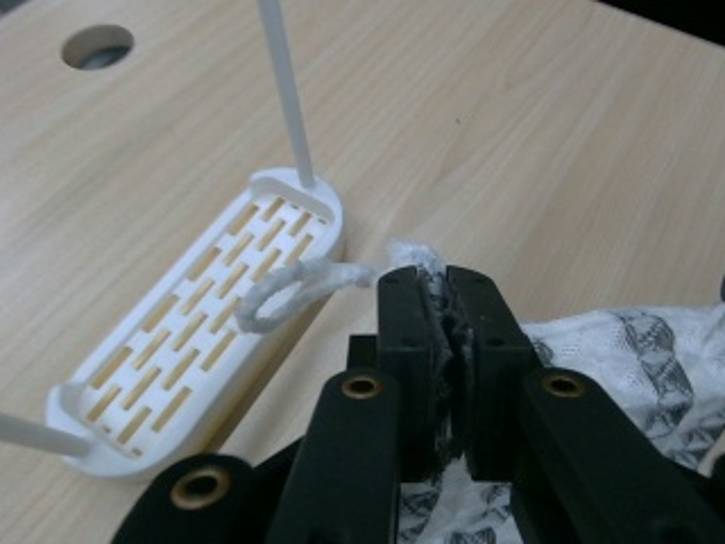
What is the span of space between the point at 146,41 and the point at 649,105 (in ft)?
1.135

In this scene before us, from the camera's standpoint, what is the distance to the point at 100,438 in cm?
20.3

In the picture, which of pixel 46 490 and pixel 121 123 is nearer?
pixel 46 490

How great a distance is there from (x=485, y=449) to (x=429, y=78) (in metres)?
0.293

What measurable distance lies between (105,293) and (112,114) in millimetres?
131

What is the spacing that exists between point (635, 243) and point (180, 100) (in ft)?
0.952

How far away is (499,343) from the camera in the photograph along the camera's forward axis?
79 millimetres

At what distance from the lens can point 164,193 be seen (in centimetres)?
28.8

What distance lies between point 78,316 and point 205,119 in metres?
0.141

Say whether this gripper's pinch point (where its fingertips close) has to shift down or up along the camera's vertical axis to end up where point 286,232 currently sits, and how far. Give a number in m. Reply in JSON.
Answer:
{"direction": "up", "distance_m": 0.028}

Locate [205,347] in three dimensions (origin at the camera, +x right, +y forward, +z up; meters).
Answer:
(-0.071, 0.228, -0.035)

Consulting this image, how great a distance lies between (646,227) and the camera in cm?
26.4

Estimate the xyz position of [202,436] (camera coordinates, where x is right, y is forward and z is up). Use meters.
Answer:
(-0.067, 0.212, -0.070)

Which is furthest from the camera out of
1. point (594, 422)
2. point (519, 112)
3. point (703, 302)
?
point (519, 112)

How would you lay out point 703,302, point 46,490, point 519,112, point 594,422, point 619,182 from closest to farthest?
point 594,422, point 46,490, point 703,302, point 619,182, point 519,112

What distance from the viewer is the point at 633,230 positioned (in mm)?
263

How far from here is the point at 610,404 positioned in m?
0.064

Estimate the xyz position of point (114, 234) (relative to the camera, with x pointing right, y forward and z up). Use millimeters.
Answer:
(-135, 276, 20)

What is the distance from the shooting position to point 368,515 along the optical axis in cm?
5.0

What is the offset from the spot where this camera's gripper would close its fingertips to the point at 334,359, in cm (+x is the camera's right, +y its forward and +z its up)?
(-3.0, 12.3, -3.4)

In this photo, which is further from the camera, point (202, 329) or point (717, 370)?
point (202, 329)

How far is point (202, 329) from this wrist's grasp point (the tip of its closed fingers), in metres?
0.151

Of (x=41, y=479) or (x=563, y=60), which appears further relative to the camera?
(x=563, y=60)

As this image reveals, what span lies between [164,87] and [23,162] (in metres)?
0.095

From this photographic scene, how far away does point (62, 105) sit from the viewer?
12.86 inches

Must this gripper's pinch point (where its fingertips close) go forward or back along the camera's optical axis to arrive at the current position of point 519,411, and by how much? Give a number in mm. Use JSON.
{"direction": "back", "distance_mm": 42}

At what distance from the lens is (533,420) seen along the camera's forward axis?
6.5 centimetres
